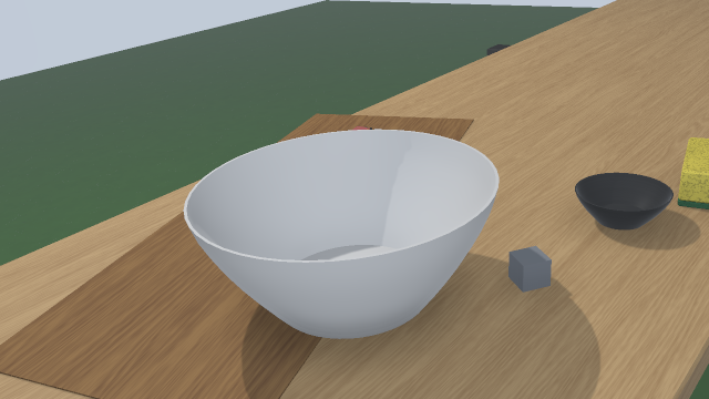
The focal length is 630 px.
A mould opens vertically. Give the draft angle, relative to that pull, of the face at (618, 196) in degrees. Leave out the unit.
39
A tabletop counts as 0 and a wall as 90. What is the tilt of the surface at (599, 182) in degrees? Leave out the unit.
61
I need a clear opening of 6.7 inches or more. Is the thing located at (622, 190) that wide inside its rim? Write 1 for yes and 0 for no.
0
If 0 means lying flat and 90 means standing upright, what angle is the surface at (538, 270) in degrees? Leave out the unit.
90
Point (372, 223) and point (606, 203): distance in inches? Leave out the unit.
9.3
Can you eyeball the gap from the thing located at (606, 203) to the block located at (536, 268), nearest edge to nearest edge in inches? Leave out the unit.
3.4
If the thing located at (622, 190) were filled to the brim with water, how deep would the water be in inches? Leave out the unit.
1.0
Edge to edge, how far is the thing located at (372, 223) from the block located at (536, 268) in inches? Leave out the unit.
1.6
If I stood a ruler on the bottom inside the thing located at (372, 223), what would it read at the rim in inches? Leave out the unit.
3.8
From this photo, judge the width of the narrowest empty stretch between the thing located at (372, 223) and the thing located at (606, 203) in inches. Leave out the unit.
4.9
